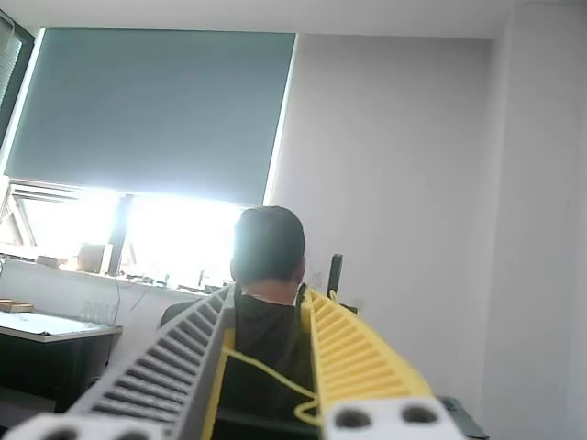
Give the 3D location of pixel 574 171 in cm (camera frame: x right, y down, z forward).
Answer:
(107.5, -15.8, 153.4)

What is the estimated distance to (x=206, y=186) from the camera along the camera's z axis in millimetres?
2101

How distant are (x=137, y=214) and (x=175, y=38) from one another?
1.011m

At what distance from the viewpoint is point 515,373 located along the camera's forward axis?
56.28 inches

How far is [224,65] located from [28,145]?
49.29 inches

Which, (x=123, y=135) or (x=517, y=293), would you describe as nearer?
(x=517, y=293)

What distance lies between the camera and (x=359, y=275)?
178.8cm

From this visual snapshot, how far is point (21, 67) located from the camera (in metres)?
2.606

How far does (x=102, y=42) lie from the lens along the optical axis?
2.487 m

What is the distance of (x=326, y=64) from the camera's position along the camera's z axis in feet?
6.802

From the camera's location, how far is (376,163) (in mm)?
1890

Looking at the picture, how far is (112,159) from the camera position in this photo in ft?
7.475

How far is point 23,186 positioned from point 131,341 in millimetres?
1163

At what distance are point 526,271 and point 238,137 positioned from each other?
1399mm

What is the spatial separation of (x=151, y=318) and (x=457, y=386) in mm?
1408

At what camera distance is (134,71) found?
2.381 m

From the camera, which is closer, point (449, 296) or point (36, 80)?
point (449, 296)

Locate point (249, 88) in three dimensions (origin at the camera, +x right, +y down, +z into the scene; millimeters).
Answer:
(-173, -658, 2172)

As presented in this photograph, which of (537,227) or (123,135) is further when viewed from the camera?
(123,135)

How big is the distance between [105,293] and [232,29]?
154.8 cm

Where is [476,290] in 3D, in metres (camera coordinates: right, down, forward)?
(0.748, 0.290, 1.611)
